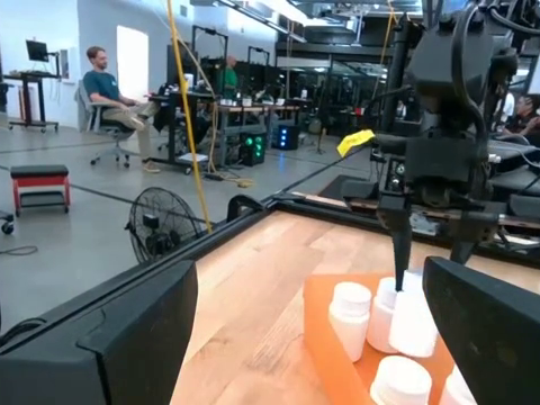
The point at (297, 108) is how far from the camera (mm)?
About 5296 mm.
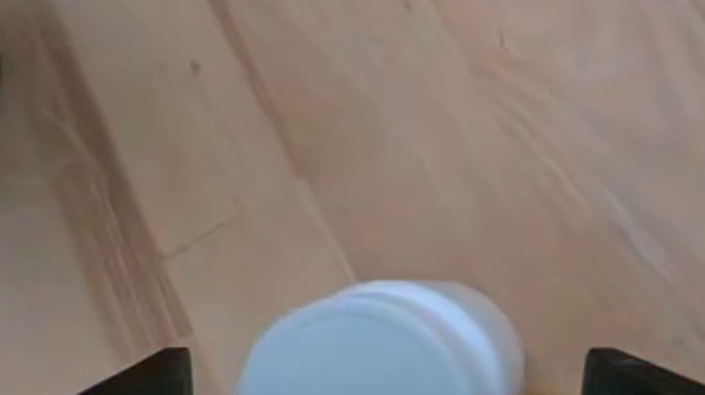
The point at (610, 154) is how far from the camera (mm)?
About 155 mm.
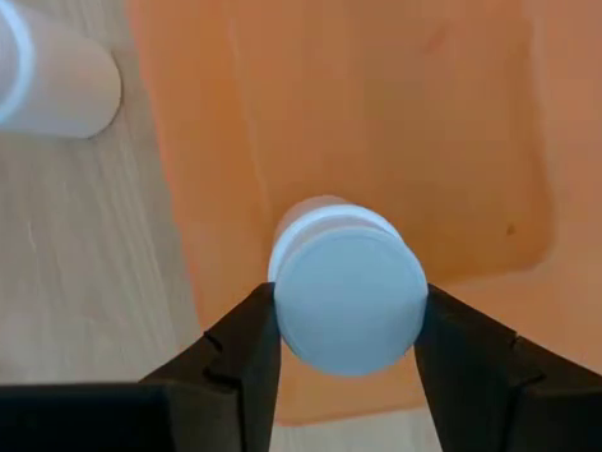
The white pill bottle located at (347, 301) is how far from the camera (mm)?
About 93 mm.
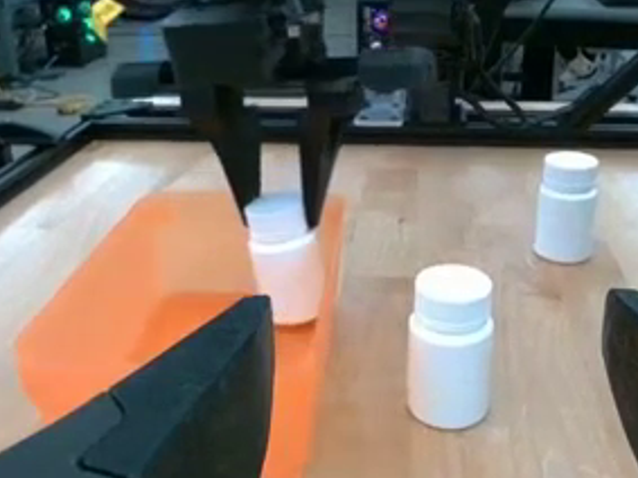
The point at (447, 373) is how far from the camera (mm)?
About 338 mm.
